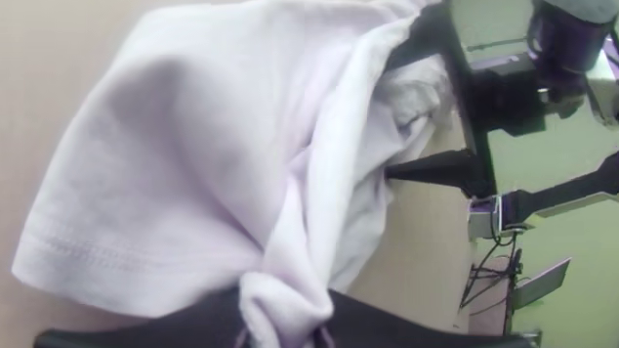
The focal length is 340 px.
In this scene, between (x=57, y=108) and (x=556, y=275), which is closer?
(x=57, y=108)

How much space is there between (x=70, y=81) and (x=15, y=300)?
8.7 cm

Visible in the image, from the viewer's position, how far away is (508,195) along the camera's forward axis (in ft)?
1.899

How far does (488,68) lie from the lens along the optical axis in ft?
0.745

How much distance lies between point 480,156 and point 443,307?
0.945 ft

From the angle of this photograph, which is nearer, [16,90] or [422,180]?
[16,90]

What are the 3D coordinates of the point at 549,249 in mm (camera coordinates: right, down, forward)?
(1688, 481, 1873)

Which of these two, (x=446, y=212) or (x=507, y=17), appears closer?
(x=446, y=212)

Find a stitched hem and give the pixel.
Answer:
(119,261)

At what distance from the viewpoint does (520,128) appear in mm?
234

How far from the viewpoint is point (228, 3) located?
0.175 meters

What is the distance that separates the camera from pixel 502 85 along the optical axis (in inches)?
8.81

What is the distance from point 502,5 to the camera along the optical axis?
1445mm

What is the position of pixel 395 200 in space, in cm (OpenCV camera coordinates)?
(8.5, 2.5, 32.4)

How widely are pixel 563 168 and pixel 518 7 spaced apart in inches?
38.37

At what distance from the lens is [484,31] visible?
5.156ft

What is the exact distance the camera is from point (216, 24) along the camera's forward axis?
154 millimetres

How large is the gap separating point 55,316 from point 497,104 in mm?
300
